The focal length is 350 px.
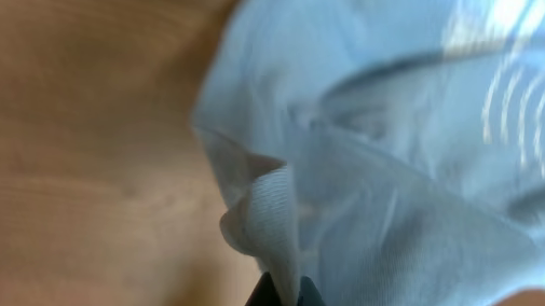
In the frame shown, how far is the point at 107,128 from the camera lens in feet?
0.981

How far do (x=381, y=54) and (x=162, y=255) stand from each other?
0.280 meters

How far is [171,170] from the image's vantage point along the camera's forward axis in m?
0.318

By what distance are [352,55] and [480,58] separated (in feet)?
0.367

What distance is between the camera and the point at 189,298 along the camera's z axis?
1.244 feet

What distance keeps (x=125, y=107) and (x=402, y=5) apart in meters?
0.234

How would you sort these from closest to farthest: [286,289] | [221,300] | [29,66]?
[286,289], [29,66], [221,300]

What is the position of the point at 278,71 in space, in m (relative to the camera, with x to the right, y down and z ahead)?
(0.006, -0.063, 0.277)

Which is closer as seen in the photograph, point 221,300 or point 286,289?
point 286,289

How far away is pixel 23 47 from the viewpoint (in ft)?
0.887

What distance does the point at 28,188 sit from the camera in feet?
1.036

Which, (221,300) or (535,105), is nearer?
(535,105)

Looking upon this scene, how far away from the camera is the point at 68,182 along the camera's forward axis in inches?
12.43

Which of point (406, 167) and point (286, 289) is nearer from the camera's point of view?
point (286, 289)

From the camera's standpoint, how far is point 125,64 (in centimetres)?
28.0

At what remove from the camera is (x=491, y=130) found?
31.1 centimetres

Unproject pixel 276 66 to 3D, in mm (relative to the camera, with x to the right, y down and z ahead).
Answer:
(4, -67, 276)

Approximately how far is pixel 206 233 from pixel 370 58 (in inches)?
8.74

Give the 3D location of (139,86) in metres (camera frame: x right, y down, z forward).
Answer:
(-0.106, -0.053, 0.287)

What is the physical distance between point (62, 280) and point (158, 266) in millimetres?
98

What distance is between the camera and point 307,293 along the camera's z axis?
7.8 cm

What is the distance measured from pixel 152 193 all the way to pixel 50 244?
11.6cm

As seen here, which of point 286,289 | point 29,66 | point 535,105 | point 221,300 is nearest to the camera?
point 286,289
